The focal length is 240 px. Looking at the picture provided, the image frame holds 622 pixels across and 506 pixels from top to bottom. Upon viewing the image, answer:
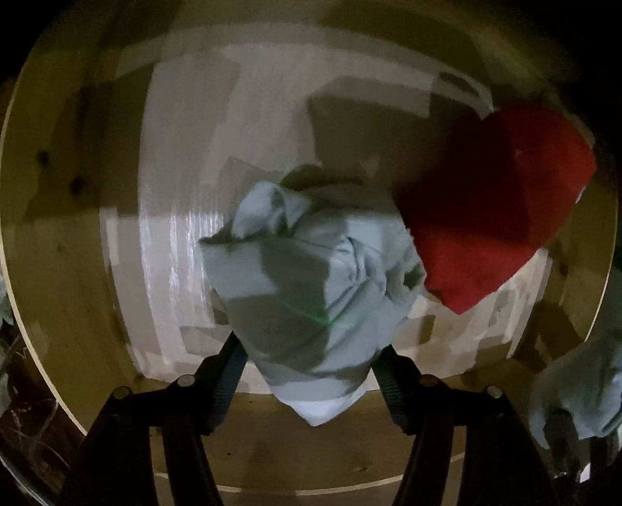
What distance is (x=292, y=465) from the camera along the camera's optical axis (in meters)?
0.091

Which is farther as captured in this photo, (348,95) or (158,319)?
(158,319)

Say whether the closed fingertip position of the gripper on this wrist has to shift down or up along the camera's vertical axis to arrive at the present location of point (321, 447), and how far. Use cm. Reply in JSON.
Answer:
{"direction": "down", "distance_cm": 6.3}

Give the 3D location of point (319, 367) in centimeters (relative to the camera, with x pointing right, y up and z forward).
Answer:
(0.4, -3.6, 8.0)

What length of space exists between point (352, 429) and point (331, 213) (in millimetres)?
121

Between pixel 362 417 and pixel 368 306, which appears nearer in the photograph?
pixel 368 306

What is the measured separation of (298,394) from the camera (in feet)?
0.278

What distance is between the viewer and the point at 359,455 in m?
0.097

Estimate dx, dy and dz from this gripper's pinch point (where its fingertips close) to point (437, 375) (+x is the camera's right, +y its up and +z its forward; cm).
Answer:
(9.4, -4.3, 1.0)

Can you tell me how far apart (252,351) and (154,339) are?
7.4 cm

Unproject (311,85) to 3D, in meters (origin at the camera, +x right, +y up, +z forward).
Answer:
(0.002, 0.079, 0.081)

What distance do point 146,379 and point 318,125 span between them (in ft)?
0.600

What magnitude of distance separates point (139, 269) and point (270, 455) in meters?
0.118

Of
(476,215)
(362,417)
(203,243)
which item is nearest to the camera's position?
(476,215)

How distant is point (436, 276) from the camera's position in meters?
0.081

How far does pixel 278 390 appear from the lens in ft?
0.286

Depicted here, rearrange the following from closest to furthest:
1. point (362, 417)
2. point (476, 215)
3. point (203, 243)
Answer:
1. point (476, 215)
2. point (203, 243)
3. point (362, 417)

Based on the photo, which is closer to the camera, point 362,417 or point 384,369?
point 384,369

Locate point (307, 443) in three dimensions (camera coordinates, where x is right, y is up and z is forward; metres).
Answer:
(0.000, -0.097, 0.106)

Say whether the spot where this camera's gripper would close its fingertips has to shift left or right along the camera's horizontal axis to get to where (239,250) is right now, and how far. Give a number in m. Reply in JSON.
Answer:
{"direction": "left", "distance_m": 0.024}

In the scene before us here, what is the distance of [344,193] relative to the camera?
0.276 feet

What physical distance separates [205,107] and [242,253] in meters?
0.068

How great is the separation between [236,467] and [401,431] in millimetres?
96

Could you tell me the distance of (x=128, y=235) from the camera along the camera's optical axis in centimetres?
9.3

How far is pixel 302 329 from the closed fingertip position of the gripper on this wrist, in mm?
53

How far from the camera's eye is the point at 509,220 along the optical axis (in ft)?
0.213

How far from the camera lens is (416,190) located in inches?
3.85
